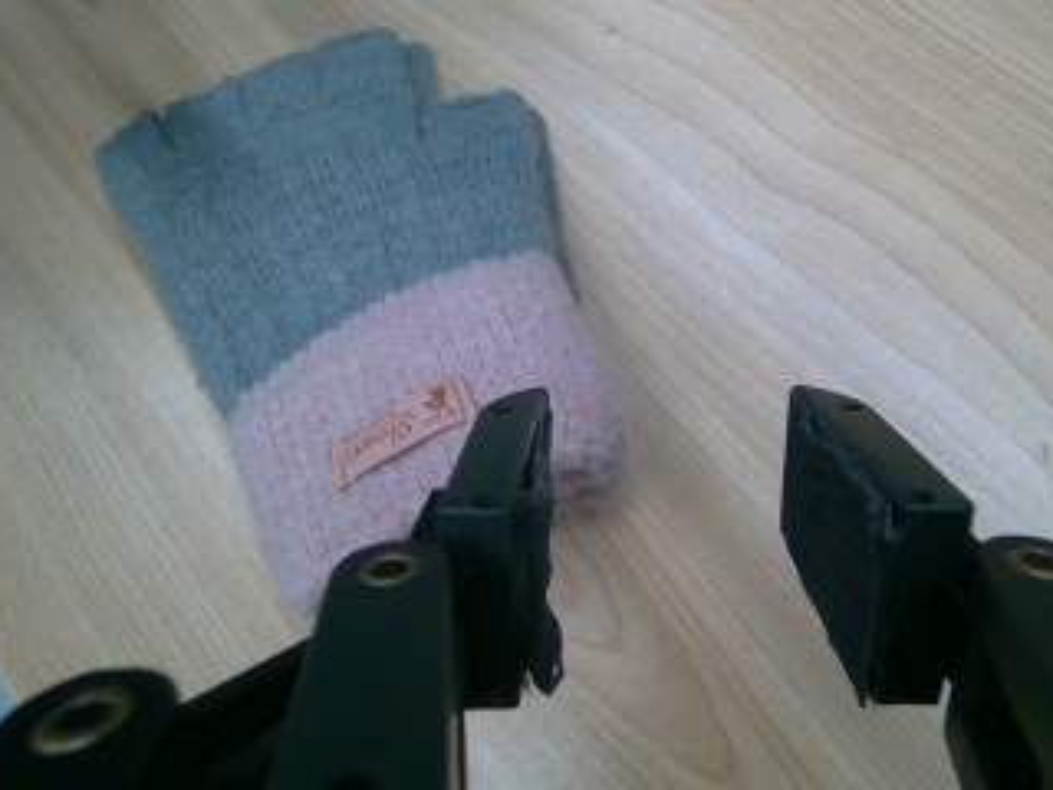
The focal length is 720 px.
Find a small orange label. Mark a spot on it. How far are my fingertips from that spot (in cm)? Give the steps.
Where the fingertips would meet: pixel (664, 436), depth ≈ 11.2 cm
Small orange label: pixel (436, 409), depth ≈ 14.8 cm
Forward = object depth - fingertip depth = 14.8 - 11.2 = 3.6 cm
Right of the fingertips ≈ -4.4 cm
Down from the fingertips ≈ -0.3 cm
Straight-line distance = sqrt(forward^2 + right^2 + down^2) = sqrt(3.6^2 + (-4.4)^2 + (-0.3)^2) = 5.7 cm
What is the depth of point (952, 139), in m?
0.193
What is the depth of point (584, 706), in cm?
16.1
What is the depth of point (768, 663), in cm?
16.0
